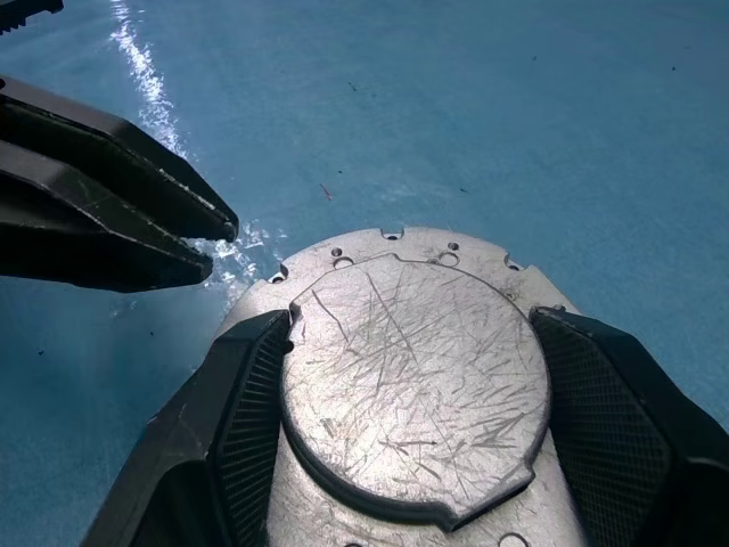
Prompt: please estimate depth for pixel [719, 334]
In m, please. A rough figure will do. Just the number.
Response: 0.16

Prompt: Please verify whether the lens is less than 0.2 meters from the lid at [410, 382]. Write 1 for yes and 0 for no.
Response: 1

